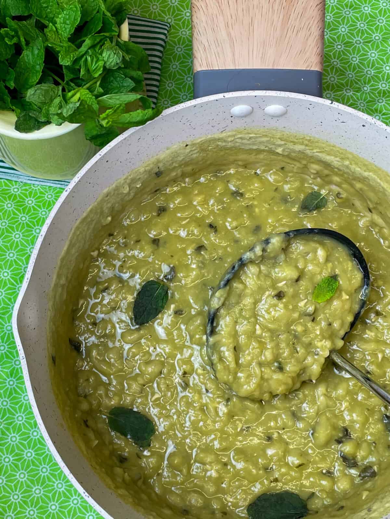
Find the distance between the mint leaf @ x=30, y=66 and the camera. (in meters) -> It's about 0.329 m away.
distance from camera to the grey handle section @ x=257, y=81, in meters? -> 0.344 m from the camera.
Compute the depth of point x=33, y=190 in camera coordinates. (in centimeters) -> I'd estimate 40.2 cm.
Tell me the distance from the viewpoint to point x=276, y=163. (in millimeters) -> Roughly 389 mm from the viewpoint.
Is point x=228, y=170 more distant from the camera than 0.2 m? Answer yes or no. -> Yes.
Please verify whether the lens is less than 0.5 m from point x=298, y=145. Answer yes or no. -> Yes.
